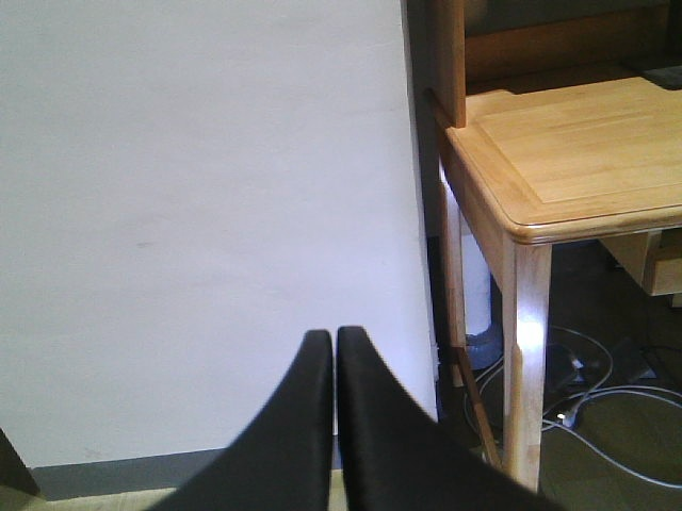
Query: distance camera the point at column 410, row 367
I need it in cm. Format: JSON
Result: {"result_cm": 101.6}
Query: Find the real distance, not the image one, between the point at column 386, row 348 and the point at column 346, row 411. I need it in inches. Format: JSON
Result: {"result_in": 36.3}
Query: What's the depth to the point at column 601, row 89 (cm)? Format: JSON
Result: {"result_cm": 81.3}
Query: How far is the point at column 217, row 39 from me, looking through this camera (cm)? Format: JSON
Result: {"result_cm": 71.1}
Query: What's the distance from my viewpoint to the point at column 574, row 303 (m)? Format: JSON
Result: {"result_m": 1.499}
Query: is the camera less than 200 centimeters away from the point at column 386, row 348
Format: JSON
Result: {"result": true}
